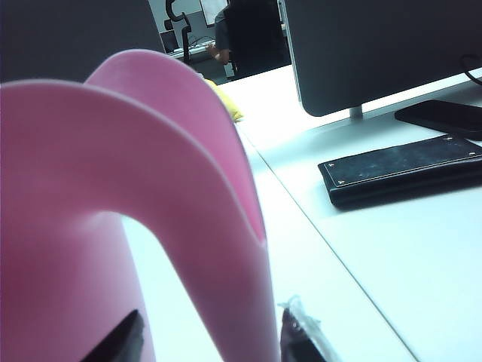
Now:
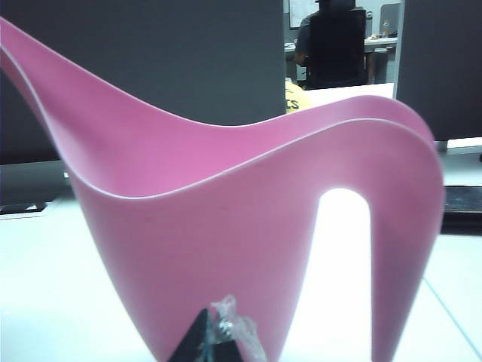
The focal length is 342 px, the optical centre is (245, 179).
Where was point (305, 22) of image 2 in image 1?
[219, 17]
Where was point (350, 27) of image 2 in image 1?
[264, 14]
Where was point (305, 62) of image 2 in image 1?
[230, 58]
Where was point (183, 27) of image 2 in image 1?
[32, 35]
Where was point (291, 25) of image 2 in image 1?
[208, 23]
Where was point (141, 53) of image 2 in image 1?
out of view
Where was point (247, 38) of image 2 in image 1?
[113, 33]
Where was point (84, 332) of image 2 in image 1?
out of view
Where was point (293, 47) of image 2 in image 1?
[214, 44]
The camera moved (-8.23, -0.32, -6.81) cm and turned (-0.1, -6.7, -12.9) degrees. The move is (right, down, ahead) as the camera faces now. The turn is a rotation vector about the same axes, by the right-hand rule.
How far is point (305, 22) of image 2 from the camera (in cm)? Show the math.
In image 1: (219, 17)
Lens distortion: small
Corrected for the turn = (219, 17) rotated by (0.1, 6.7, 12.9) degrees = (296, 18)
Shift in x = 296 − 305 = -9 px, too small to triangulate
Depth by eye ≈ 289.9 cm
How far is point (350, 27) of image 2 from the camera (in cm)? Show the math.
In image 1: (264, 14)
Lens distortion: small
Corrected for the turn = (264, 14) rotated by (0.1, 6.7, 12.9) degrees = (342, 23)
Shift in x = 342 − 350 = -8 px, too small to triangulate
Depth by eye ≈ 282.9 cm
